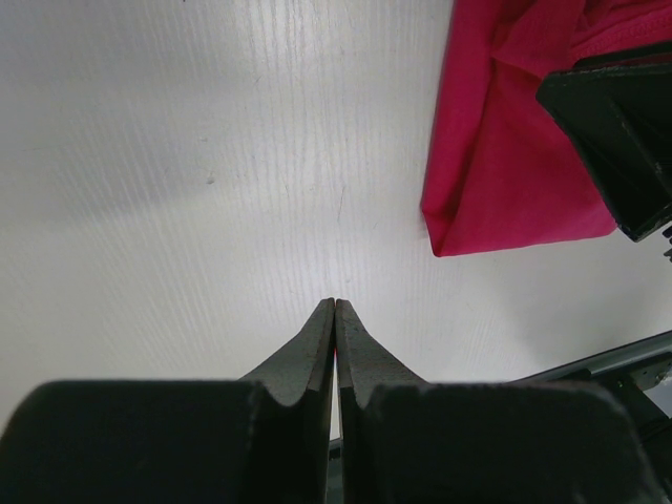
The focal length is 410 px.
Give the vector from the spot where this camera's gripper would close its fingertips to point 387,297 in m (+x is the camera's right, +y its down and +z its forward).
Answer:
(0.039, 0.012, 0.163)

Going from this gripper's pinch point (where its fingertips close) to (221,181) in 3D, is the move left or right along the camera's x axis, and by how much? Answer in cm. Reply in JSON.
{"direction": "left", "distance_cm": 6.1}

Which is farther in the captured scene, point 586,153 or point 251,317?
point 251,317

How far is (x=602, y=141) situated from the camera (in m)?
0.162

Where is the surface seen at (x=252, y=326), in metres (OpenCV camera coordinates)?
(-0.061, 0.047, 0.290)

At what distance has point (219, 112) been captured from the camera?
198 mm

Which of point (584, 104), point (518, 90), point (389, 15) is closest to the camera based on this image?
point (584, 104)

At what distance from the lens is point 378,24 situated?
0.196 m

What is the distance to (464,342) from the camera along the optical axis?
381mm

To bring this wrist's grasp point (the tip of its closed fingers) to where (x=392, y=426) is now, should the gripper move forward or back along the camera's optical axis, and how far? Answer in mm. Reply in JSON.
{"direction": "back", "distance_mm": 119}

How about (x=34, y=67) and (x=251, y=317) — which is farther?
(x=251, y=317)

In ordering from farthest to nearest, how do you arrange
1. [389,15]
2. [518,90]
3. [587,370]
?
[587,370] > [518,90] > [389,15]

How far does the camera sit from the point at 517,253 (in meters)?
0.326

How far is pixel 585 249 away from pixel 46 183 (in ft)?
1.262

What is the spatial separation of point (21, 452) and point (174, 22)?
0.187m

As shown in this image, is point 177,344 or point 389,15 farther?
point 177,344

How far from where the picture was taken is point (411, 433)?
30mm

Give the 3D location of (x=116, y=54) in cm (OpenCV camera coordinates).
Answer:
(-9.4, -8.6, 17.2)

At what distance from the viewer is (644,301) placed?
0.436 meters

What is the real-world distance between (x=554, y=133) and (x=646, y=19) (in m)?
0.064

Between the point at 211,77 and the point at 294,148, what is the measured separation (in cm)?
5.3

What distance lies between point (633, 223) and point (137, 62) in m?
0.211

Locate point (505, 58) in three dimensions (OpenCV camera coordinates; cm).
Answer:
(8.3, -10.0, 20.4)

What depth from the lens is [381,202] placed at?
0.847 feet

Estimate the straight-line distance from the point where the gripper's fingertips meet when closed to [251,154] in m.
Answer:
0.107

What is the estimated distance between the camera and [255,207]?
0.235m

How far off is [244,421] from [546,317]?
1.389ft
